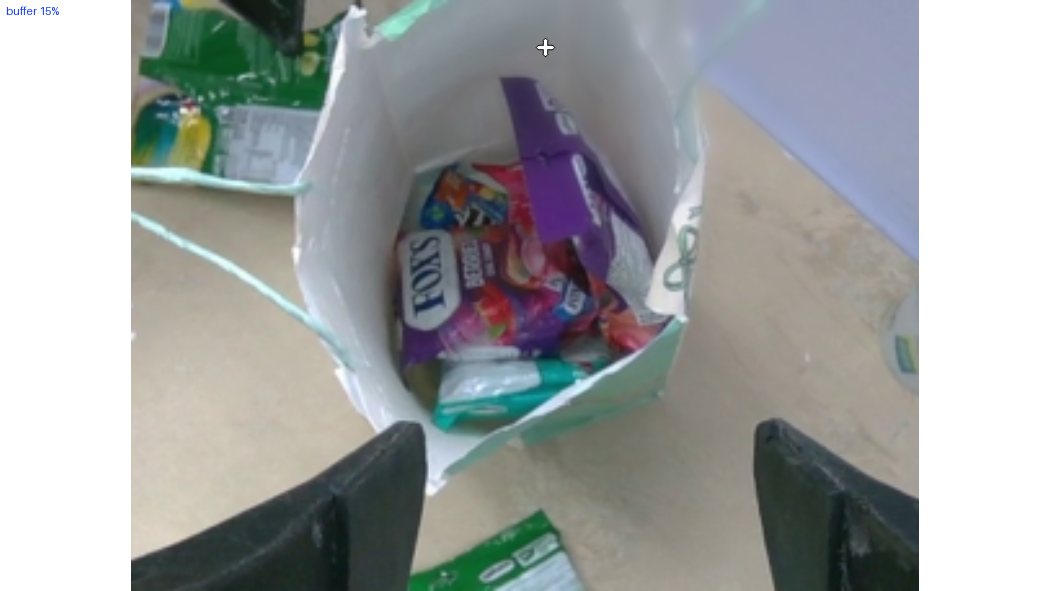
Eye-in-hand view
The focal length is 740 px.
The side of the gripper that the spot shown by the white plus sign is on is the left.
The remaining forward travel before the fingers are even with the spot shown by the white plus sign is 0.304 m.
